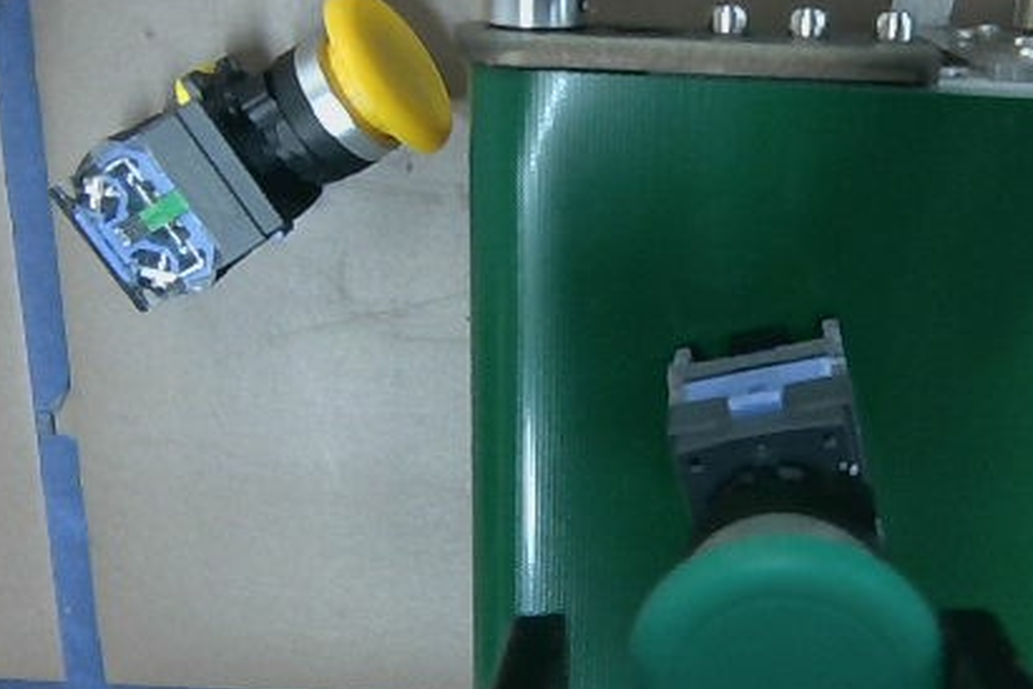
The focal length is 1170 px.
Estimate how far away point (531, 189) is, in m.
0.200
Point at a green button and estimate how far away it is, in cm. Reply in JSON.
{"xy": [782, 650], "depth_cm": 14.0}
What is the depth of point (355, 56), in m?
0.231
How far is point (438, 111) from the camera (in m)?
0.249
